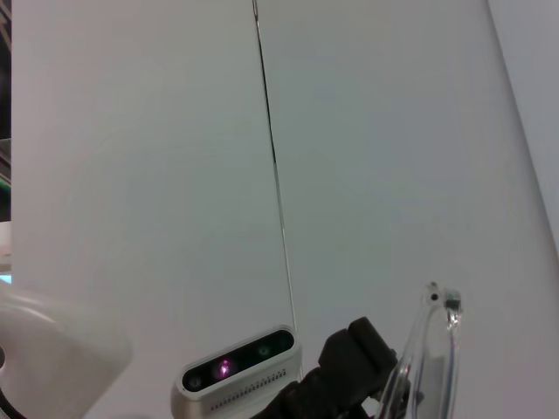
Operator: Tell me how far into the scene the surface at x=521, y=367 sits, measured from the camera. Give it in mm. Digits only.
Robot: 670
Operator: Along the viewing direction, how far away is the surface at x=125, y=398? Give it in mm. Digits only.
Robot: 659
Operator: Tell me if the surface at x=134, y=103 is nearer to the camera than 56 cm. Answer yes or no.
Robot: No
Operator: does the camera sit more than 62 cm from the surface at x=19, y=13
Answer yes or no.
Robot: Yes
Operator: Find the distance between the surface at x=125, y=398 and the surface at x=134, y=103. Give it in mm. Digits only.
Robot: 396
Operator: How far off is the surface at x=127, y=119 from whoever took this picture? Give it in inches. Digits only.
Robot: 29.4
